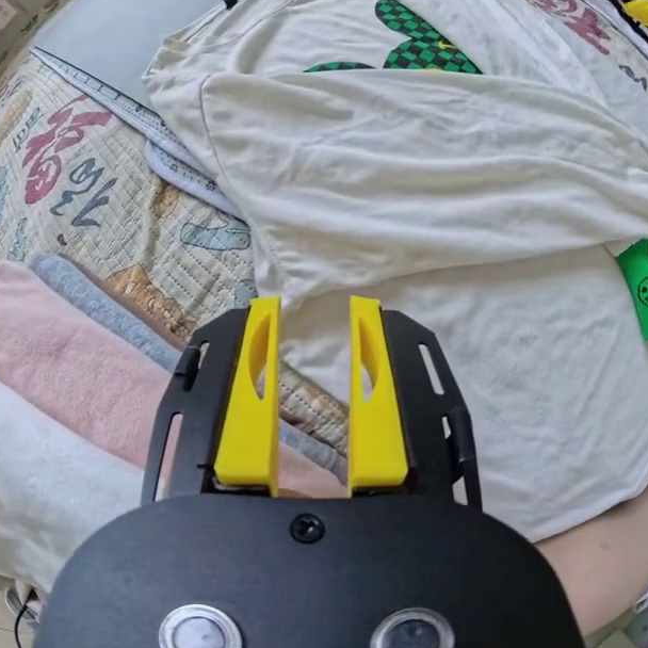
Measure the straight-line distance from the surface at [536, 109] to the patterned quilt @ [78, 166]. Around 609 millimeters.
Need depth of the surface at [195, 44] from the camera. Around 269 millimeters.
In terms of distance from the camera, does the surface at [330, 211] exceed the patterned quilt @ [78, 166]? No.
